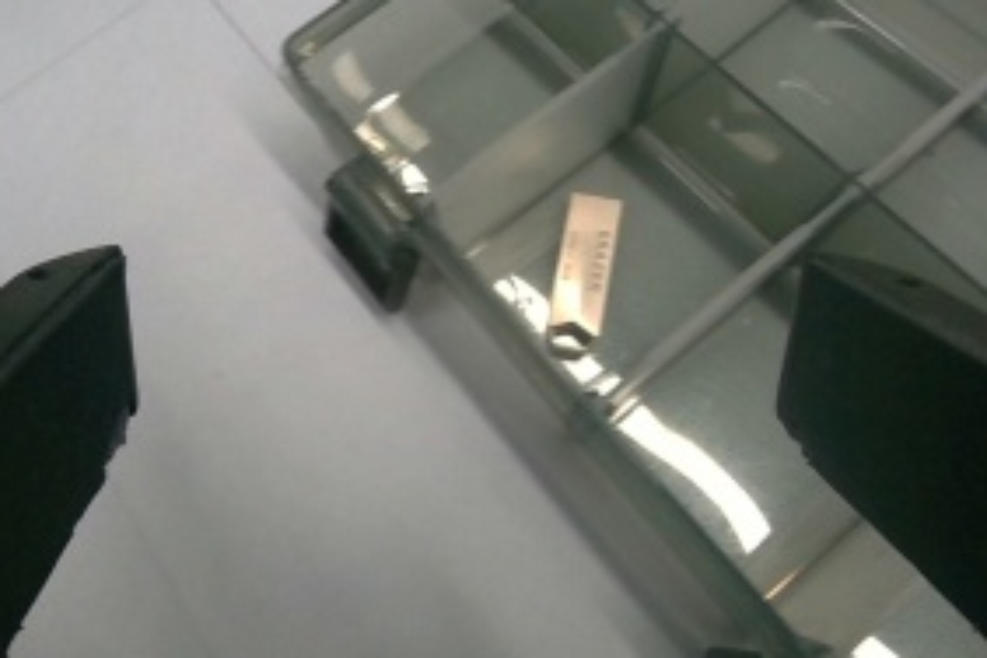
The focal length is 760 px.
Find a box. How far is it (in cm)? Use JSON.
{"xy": [768, 162], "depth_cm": 15.5}
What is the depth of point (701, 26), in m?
0.166
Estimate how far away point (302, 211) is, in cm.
19.5
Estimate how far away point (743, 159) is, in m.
0.162
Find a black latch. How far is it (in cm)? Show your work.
Position in the image: (372, 232)
Edges: (333, 173), (412, 275)
Apparent size = sqrt((412 - 333)^2 + (275 - 173)^2) = 129 px
Physical size: about 2.7 cm
Distance from the camera = focal length * physical size / apparent size = 760 * 2.7 / 129 = 15.9 cm
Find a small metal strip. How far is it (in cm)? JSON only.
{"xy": [586, 264], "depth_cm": 17.4}
